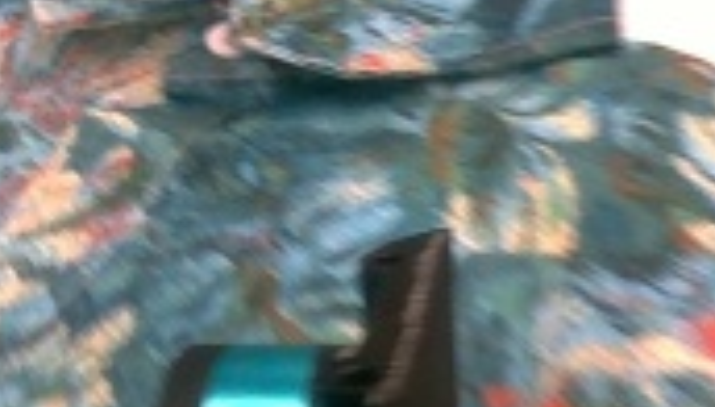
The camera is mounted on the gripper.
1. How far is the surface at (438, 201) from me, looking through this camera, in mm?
206 millimeters
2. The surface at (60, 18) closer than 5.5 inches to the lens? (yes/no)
No
